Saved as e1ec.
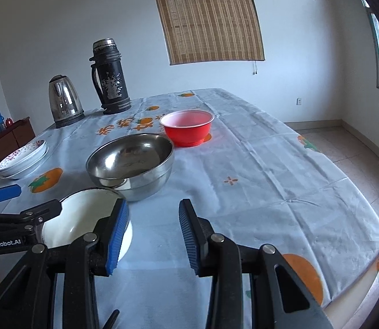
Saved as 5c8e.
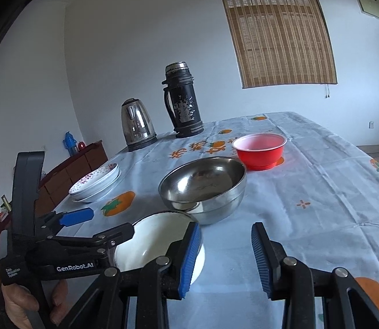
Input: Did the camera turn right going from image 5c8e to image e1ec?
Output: yes
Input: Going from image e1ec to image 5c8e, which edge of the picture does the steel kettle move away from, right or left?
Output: left
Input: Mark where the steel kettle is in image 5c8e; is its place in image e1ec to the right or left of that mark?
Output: left
